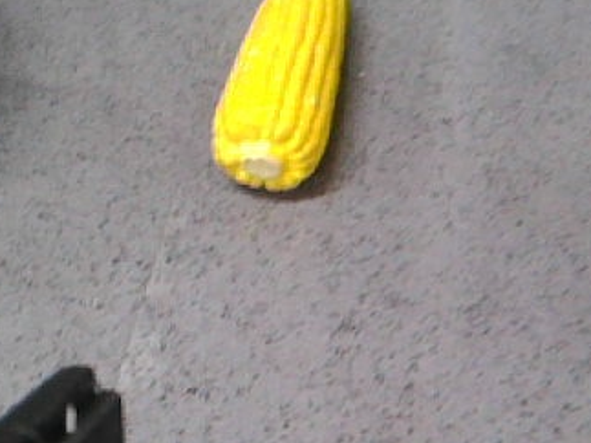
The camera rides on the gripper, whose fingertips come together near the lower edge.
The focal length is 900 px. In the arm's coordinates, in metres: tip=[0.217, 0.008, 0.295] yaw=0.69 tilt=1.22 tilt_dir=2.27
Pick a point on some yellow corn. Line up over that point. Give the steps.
Yellow corn: pixel (275, 107)
Going straight down, the gripper lands: below the image
Offset right in the image ≈ -0.040 m
Offset up in the image ≈ 0.243 m
Image right, in the arm's axes = (cos(yaw), sin(yaw)) = (cos(0.69), sin(0.69)) = (0.771, 0.637)
Image up, in the arm's axes = (-sin(yaw), cos(yaw)) = (-0.637, 0.771)
Move = offset right · image right + offset up · image up = -0.040 · (0.771, 0.637) + 0.243 · (-0.637, 0.771) = (-0.186, 0.162) m
Target = tip + move = (0.217, 0.008) + (-0.186, 0.162) = (0.031, 0.170) m
Length of the move = √((-0.186)² + 0.162²) = 0.247 m
Lined up before moving (within 0.02 m)? 0.247 ≥ 0.02, so no
